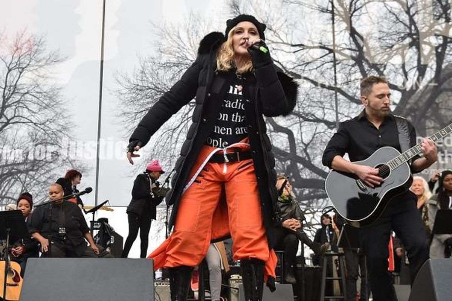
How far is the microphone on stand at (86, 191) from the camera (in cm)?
869.5
